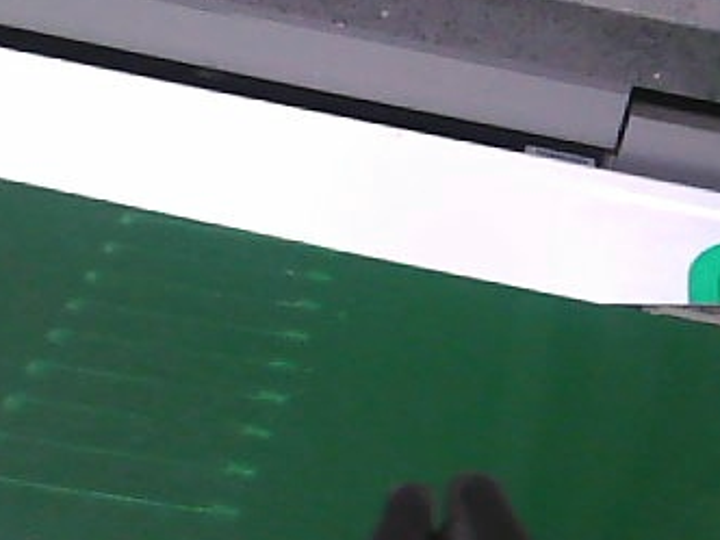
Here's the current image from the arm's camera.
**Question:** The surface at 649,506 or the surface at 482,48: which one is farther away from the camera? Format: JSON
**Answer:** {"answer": "surface at 482,48"}

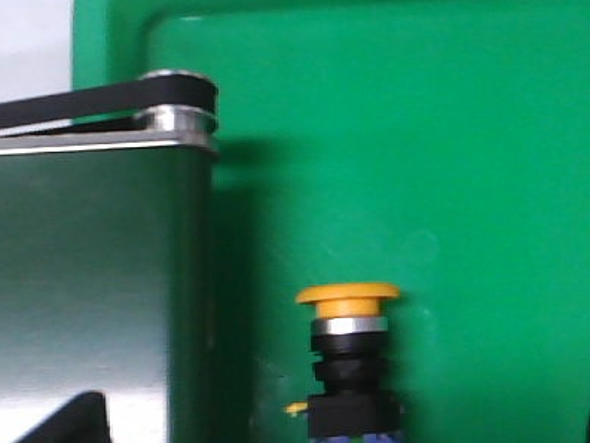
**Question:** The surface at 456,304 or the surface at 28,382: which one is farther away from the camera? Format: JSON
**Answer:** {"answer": "surface at 456,304"}

